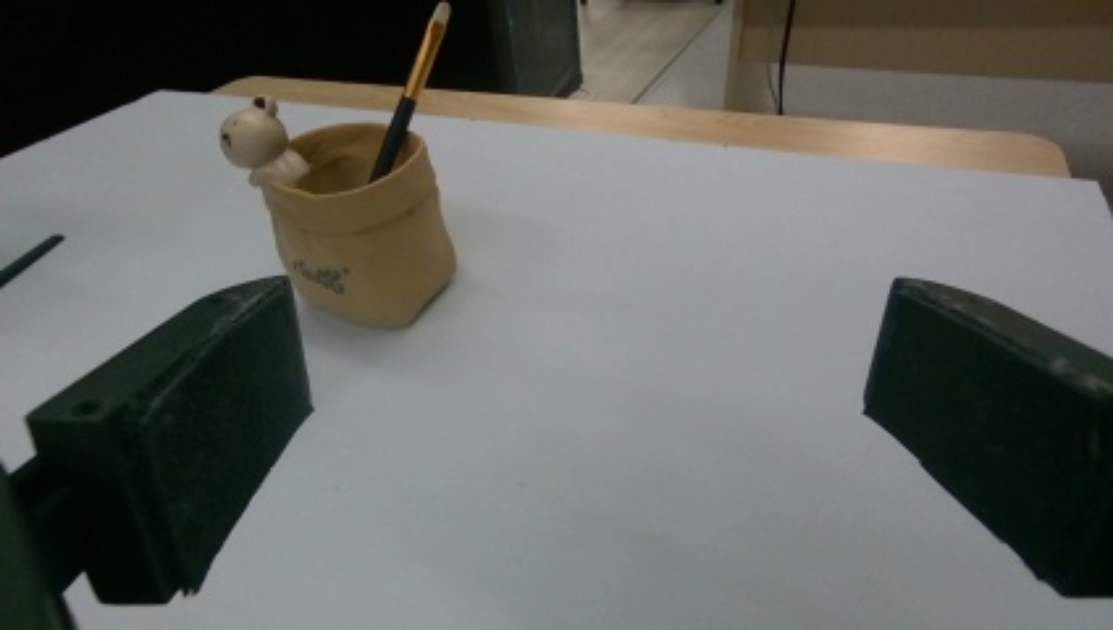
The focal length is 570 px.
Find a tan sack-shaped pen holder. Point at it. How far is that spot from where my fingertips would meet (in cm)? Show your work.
Where the fingertips would meet: at (600, 347), depth ≈ 11.2 cm
Tan sack-shaped pen holder: at (360, 234), depth ≈ 24.0 cm
Forward = object depth - fingertip depth = 24.0 - 11.2 = 12.8 cm
Right of the fingertips ≈ -9.1 cm
Down from the fingertips ≈ -4.0 cm
Total distance = sqrt(forward^2 + right^2 + down^2) = sqrt(12.8^2 + (-9.1)^2 + (-4.0)^2) = 16.2 cm
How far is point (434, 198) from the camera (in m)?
0.262
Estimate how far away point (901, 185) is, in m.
0.326
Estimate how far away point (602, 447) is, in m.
0.215
